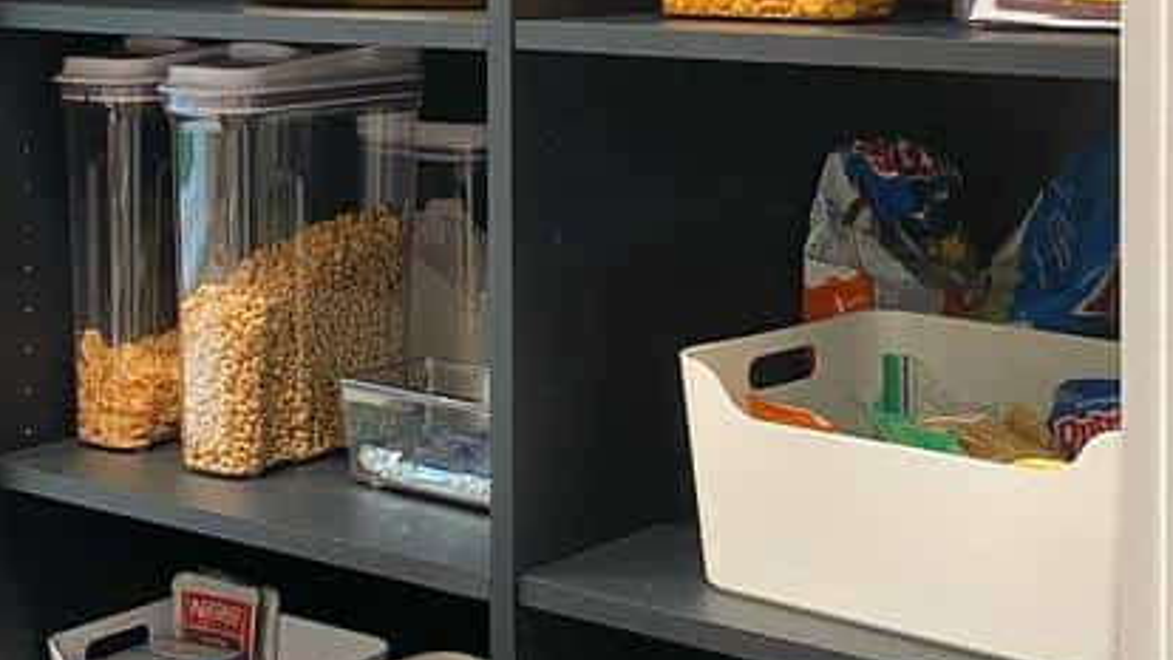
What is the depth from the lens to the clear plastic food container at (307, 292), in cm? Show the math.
Edge pixels: (288, 55), (304, 464)
True span across the view ~ 31.8 cm
Apparent span = sqrt((304 - 288)**2 + (464 - 55)**2) = 409 px
Focal length ~ 2340 px
Depth = focal length * true span / apparent span = 2340 * 31.8 / 409 = 181.9 cm
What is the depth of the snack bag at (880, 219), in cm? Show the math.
Edge pixels: (890, 139), (890, 310)
True span across the view ~ 12.4 cm
Apparent span = 310 - 139 = 171 px
Depth = focal length * true span / apparent span = 2340 * 12.4 / 171 = 169.7 cm
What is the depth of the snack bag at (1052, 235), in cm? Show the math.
Edge pixels: (1103, 131), (1087, 333)
True span across the view ~ 13.9 cm
Apparent span = sqrt((1103 - 1087)**2 + (333 - 131)**2) = 203 px
Depth = focal length * true span / apparent span = 2340 * 13.9 / 203 = 160.2 cm
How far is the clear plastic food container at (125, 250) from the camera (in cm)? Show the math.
Edge pixels: (120, 52), (115, 454)
True span across the view ~ 32.1 cm
Apparent span = sqrt((120 - 115)**2 + (454 - 52)**2) = 402 px
Depth = focal length * true span / apparent span = 2340 * 32.1 / 402 = 186.9 cm
